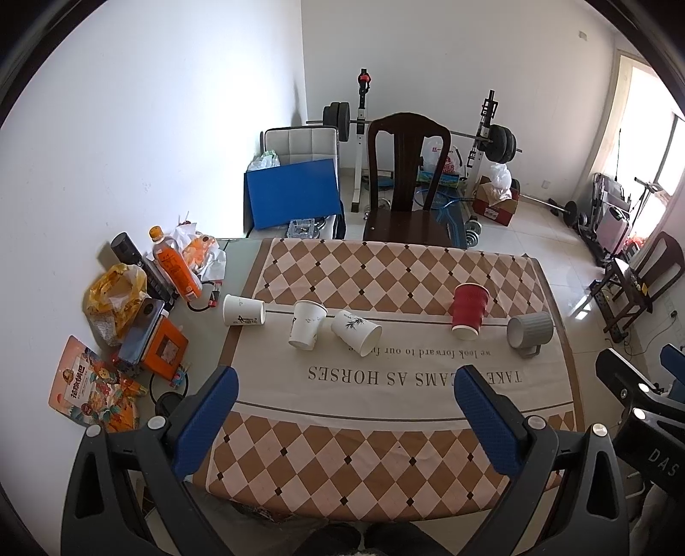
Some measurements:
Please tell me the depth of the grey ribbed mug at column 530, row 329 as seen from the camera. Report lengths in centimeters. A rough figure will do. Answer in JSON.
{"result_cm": 48}
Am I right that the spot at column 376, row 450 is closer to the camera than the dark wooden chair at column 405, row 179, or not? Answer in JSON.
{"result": true}
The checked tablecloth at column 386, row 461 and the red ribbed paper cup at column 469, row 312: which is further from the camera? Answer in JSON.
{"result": "red ribbed paper cup"}
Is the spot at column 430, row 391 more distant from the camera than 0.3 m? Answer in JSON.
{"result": true}
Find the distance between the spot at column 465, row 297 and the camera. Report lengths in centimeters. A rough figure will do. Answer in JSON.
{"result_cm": 55}
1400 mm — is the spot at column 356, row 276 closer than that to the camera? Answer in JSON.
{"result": true}
